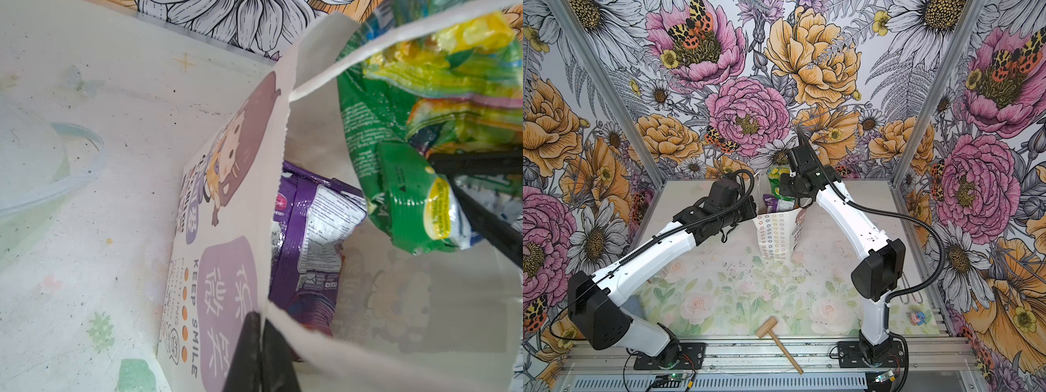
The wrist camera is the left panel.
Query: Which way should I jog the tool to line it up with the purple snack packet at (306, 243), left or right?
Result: right
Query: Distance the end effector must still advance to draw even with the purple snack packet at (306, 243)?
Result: roughly 86 millimetres
